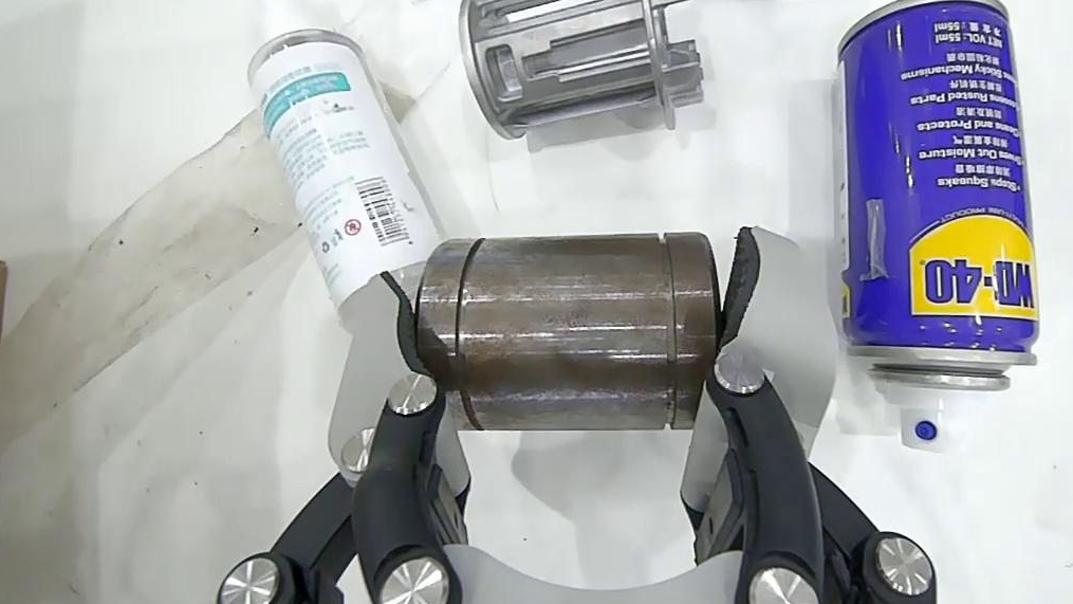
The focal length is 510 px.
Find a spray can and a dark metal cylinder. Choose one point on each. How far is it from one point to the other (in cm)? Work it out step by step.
Spray can: at (937, 188), depth ≈ 11.7 cm
Dark metal cylinder: at (565, 345), depth ≈ 10.7 cm
Gap in the image plane ≈ 9.4 cm
Depth gap = 11.7 - 10.7 = 1.0 cm
Distance = sqrt(gap in the image plane^2 + depth gap^2) = sqrt(9.4^2 + 1.0^2) = 9.5 cm
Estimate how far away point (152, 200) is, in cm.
19.8
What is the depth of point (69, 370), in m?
0.191
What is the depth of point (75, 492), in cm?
18.2
